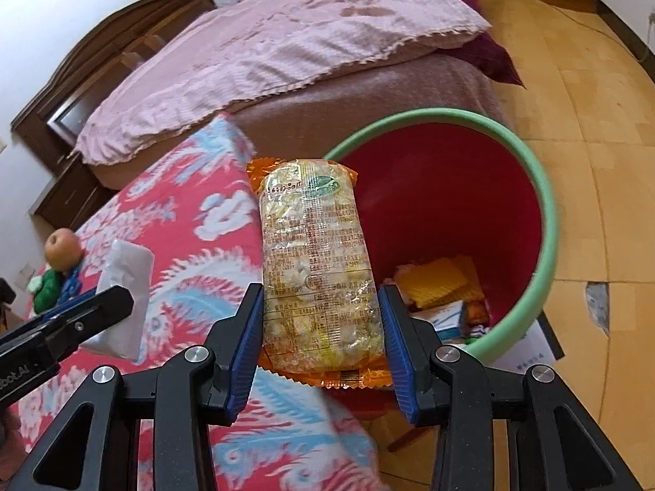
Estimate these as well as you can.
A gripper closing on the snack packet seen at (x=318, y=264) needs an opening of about 0.04m.
